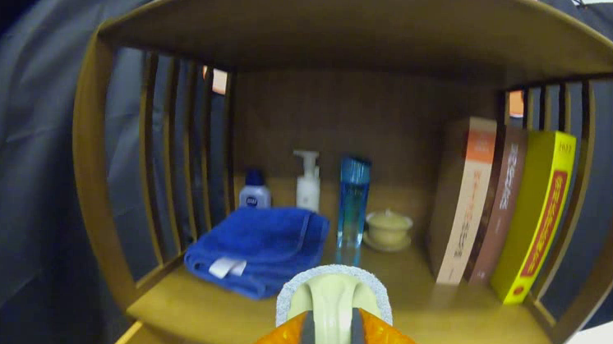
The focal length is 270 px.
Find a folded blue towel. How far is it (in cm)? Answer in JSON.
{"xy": [257, 246], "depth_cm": 35.3}
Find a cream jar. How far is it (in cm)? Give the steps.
Position in the image: (389, 228)
Endpoints: (364, 228), (411, 233)
Size in the image = sqrt((411 - 364)^2 + (233 - 228)^2) = 47 px
Physical size ≈ 8.5 cm
Depth = focal length * physical size / size in the image = 270 * 8.5 / 47 = 48.8 cm
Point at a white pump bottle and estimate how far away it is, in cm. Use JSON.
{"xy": [307, 182], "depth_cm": 50.1}
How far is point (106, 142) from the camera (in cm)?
65.6
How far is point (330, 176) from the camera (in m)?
0.535
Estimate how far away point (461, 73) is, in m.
0.377
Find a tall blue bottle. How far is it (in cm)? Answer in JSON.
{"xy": [353, 208], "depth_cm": 49.3}
